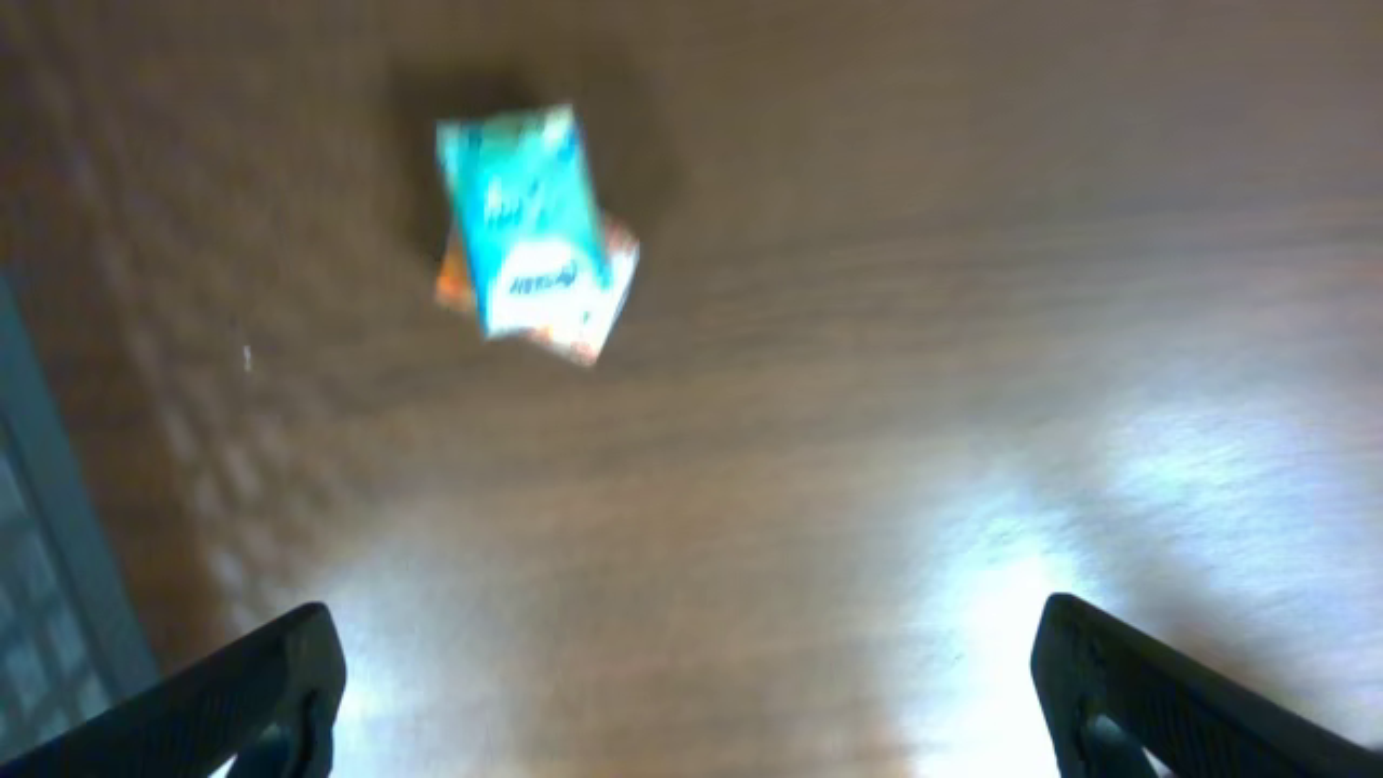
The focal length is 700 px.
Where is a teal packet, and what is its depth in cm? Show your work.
Pixel: (511, 158)
Endpoints: (462, 234), (595, 204)
Size in pixels = √((595 - 462)² + (234 - 204)²) = 136 px
Actual size ≈ 5.1 cm
Distance from the camera = focal length · actual size / size in pixels = 700 · 5.1 / 136 = 26.2 cm
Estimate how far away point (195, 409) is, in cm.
33.0
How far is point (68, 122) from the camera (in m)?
0.29
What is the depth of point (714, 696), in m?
0.39
